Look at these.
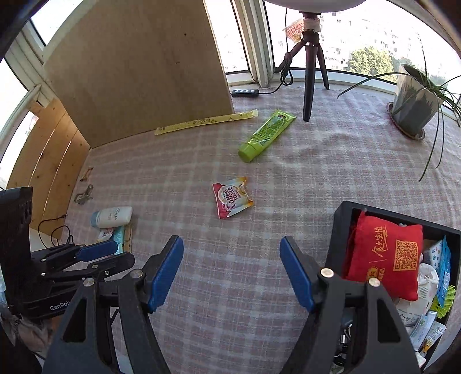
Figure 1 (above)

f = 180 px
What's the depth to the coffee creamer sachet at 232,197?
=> 0.284 m
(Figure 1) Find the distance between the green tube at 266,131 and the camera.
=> 0.315 m
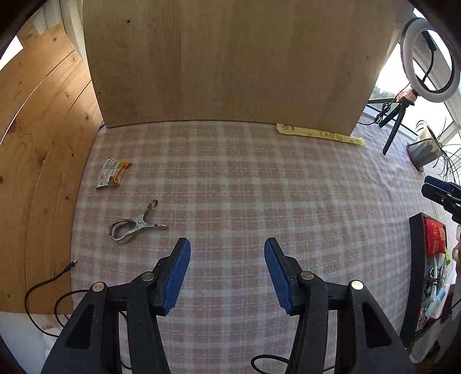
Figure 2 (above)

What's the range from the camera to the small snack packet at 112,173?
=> 0.221 m
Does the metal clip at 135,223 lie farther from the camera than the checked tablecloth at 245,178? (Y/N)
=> N
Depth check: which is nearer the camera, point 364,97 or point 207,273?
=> point 207,273
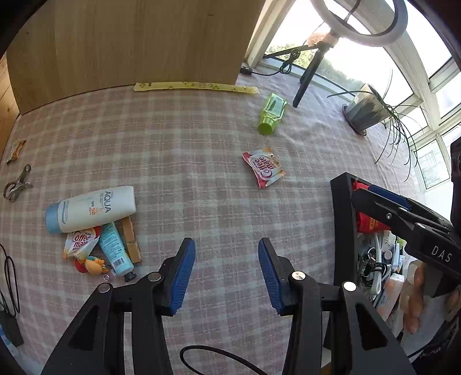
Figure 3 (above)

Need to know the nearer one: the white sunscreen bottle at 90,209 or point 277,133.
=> the white sunscreen bottle at 90,209
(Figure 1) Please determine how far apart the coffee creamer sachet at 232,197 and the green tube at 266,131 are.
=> 0.142 m
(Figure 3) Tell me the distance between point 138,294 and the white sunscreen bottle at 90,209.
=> 0.147 m
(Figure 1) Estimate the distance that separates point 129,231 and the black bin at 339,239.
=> 0.355 m
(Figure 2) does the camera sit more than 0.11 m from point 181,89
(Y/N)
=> Y
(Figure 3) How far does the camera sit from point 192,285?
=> 0.185 m
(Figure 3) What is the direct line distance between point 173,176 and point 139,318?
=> 0.187 m
